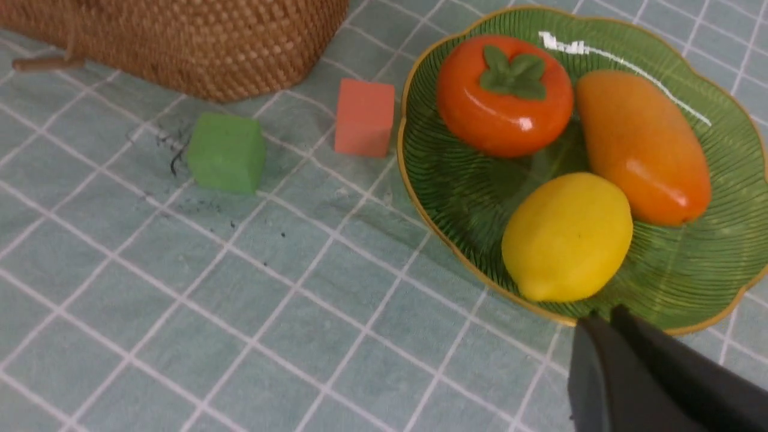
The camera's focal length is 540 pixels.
Width of the persimmon located at (505, 87) please.
a: 7.1 inches
b: 3.4 inches
b: 3.4 inches
How far from the persimmon located at (505, 87) is the basket located at (225, 50)?
a: 6.8 inches
b: 4.0 inches
a: 6.8 inches
